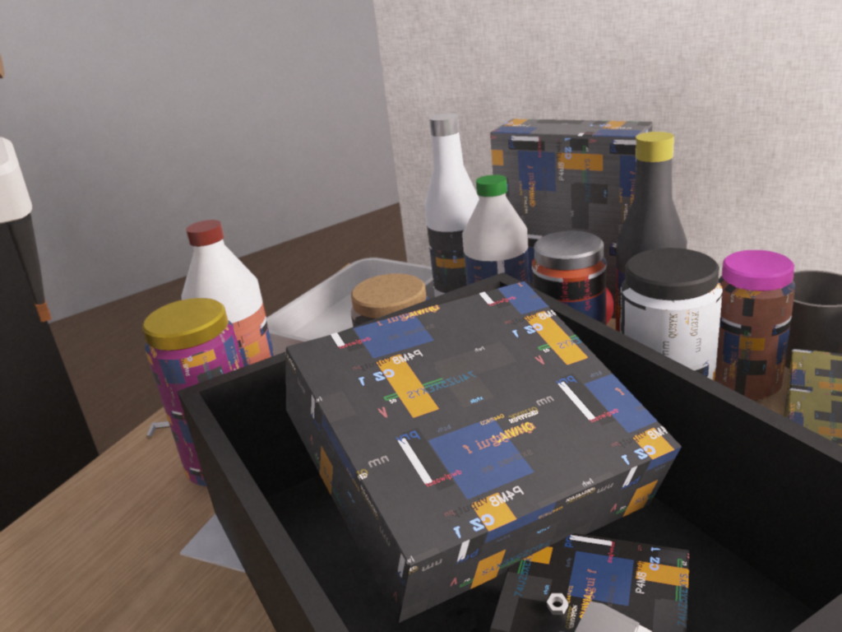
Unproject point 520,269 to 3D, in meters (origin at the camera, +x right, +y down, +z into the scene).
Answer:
(0.100, -0.047, 0.754)

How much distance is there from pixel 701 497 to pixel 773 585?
6.9 centimetres

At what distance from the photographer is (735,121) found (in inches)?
35.96

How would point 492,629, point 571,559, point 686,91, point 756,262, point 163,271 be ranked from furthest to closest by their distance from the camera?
point 163,271, point 686,91, point 756,262, point 571,559, point 492,629

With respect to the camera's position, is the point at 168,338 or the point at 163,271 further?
the point at 163,271

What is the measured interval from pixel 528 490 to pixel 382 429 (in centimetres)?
9.1

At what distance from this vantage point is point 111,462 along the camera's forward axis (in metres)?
0.698

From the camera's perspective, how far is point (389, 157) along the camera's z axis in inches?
146.68

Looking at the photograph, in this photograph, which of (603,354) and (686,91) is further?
(686,91)

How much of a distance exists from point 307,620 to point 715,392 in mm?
290

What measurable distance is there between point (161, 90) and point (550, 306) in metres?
2.772

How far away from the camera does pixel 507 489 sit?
0.421m

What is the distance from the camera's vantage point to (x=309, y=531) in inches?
22.82

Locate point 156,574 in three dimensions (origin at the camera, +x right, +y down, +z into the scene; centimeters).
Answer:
(-19.9, 19.5, 56.4)

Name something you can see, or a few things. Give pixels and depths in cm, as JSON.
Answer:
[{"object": "jar", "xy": [754, 322], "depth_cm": 63.2}, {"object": "nut", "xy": [560, 599], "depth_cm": 41.7}]

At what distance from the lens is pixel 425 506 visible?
406mm

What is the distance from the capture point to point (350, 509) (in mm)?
445

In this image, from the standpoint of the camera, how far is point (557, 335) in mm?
524
